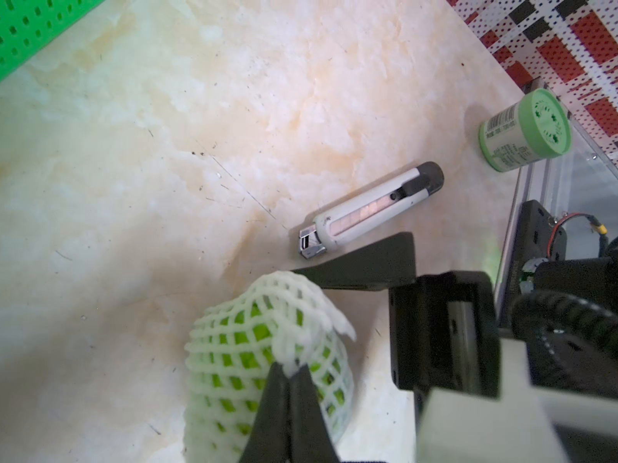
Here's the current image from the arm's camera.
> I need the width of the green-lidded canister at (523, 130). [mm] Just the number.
58
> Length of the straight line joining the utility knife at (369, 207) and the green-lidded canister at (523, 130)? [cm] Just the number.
19.1
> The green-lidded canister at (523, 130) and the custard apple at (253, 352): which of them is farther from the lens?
green-lidded canister
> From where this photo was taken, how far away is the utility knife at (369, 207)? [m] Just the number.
0.207
